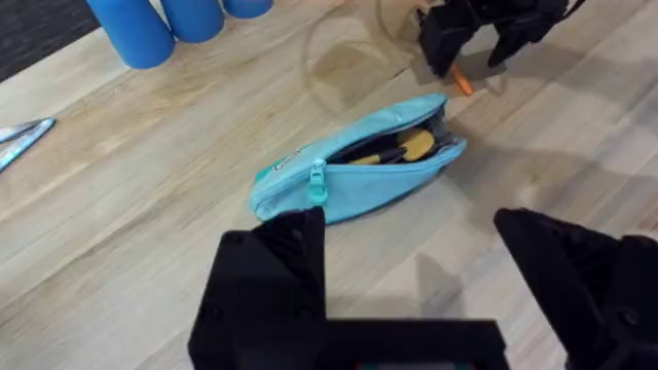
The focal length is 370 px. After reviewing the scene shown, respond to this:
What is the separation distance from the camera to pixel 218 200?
0.43 m

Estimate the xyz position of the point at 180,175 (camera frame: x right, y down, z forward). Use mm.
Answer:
(-172, -16, 444)

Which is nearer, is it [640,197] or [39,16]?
[640,197]

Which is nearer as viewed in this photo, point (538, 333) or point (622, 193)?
point (538, 333)

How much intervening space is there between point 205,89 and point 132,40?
0.10m

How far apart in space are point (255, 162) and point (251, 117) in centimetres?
6.2

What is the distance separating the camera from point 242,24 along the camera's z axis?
0.52 metres

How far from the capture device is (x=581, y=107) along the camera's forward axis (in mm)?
474

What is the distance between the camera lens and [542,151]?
454 mm

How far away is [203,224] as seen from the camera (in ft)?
1.39

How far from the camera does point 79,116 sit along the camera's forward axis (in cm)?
47.0

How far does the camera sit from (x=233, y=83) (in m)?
0.49

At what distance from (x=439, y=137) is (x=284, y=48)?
0.24m

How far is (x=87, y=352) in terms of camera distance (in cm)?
37.9

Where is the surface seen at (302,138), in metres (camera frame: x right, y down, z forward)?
(-0.029, -0.062, 0.460)

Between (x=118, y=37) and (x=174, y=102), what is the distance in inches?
3.76

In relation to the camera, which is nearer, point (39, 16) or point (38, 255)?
point (38, 255)

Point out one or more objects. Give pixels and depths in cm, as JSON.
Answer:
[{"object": "bag", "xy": [359, 169], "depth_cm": 36.5}]
